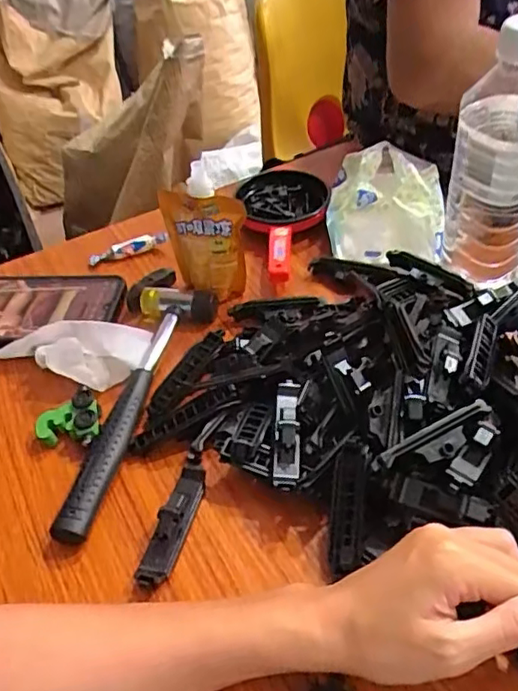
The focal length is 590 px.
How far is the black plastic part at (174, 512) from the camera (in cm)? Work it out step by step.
Endpoints: (200, 456), (147, 587)
True size ≈ 8.6 cm
Size in pixels = √((200 − 147)² + (587 − 456)²) = 141 px
Distance = focal length × true size / size in pixels = 590 × 8.6 / 141 = 36.0 cm
